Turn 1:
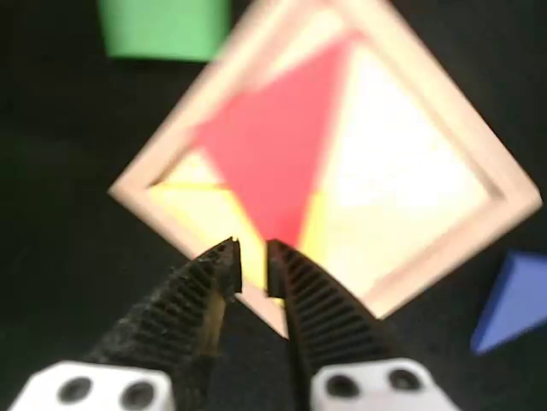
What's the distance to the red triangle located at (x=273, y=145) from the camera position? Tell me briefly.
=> Close to 0.154 m.
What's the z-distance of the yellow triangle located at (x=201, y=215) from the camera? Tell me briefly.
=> The depth is 0.163 m.
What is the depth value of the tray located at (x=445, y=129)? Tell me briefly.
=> I'd say 0.152 m.
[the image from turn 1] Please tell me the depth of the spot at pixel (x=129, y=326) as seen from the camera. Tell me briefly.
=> Depth: 0.091 m.
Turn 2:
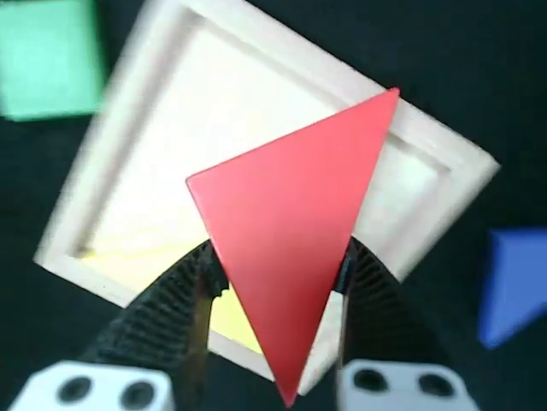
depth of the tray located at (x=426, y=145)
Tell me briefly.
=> Roughly 0.135 m from the viewpoint.
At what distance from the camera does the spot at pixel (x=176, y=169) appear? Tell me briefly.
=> Its depth is about 0.141 m.
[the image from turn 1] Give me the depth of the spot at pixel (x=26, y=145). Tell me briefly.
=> About 0.155 m from the camera.
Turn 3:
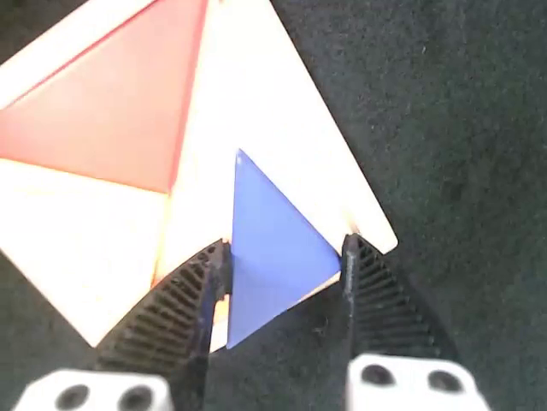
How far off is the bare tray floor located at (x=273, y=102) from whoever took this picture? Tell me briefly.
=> The camera is 0.135 m from the bare tray floor located at (x=273, y=102).
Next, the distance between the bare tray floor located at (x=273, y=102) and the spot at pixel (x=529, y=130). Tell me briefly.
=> My estimate is 0.101 m.
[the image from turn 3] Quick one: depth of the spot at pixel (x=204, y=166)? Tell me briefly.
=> Maybe 0.139 m.
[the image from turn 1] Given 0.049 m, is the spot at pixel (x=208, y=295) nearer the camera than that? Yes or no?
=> No
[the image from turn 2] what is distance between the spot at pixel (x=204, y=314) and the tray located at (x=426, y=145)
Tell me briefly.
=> The distance is about 0.093 m.
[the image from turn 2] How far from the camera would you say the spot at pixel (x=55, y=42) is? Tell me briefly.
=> I'd say 0.122 m.
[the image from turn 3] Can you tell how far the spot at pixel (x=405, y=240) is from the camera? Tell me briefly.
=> I'd estimate 0.159 m.
